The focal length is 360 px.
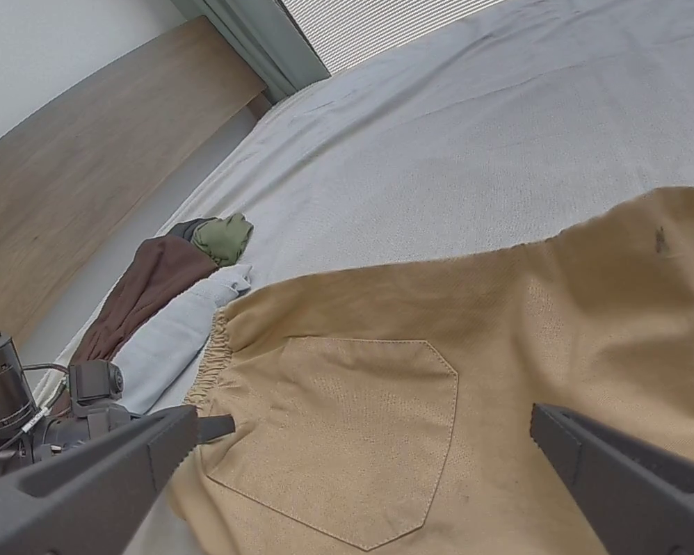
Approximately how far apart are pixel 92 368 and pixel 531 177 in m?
0.40

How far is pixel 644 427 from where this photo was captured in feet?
0.35

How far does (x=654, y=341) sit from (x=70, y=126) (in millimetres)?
1188

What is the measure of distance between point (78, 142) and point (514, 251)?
108.9cm

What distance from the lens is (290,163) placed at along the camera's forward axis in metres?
0.68

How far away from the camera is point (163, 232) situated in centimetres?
86.4

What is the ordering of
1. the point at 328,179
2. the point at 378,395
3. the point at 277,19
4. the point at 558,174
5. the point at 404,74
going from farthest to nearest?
the point at 277,19 > the point at 404,74 > the point at 328,179 > the point at 558,174 > the point at 378,395

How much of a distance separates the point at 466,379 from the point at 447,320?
35 mm

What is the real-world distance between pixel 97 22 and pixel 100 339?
1100 millimetres

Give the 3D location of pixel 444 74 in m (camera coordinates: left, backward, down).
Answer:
(-0.173, -0.564, -0.357)

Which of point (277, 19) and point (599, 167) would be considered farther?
point (277, 19)

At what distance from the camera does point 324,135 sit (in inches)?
26.90

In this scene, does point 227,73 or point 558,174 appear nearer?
point 558,174

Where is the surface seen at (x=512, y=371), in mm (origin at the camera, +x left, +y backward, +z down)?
(-84, -176, 50)

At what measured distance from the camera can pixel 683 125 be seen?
208mm

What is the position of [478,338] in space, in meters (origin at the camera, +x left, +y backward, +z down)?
(-0.073, -0.195, 0.035)

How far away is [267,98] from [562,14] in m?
1.14

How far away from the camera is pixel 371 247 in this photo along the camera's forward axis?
359 millimetres

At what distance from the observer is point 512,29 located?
1.826 ft

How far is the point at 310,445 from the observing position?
222 mm

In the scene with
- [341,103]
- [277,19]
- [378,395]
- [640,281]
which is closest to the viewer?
[640,281]

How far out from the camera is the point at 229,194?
2.511 feet

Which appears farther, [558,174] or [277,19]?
[277,19]
